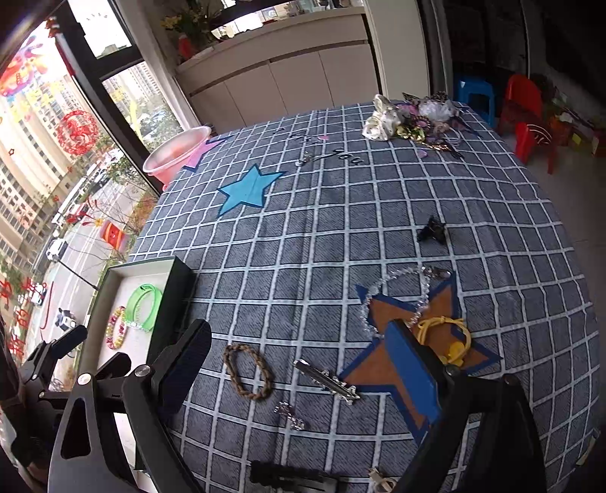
The point at <354, 412> lies at roughly 16.1 cm from the camera.
Depth-wise, of the point at <294, 215> and the point at <366, 261>, the nearer is the point at <366, 261>.
Looking at the point at <477, 173> and the point at <133, 222>, the one further back is the point at <133, 222>.
The depth of the point at <421, 384> is 6.9 cm.
The point at <292, 64> has a depth from the camera of 96.3 cm.
